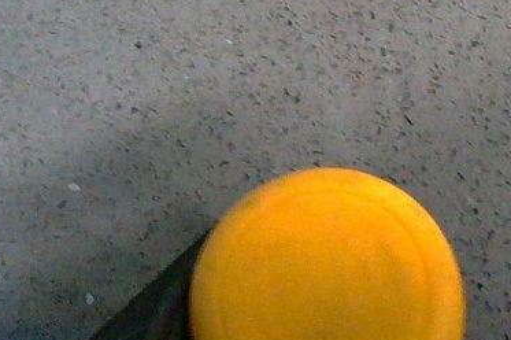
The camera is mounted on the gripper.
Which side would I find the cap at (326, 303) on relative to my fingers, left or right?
The answer is left.

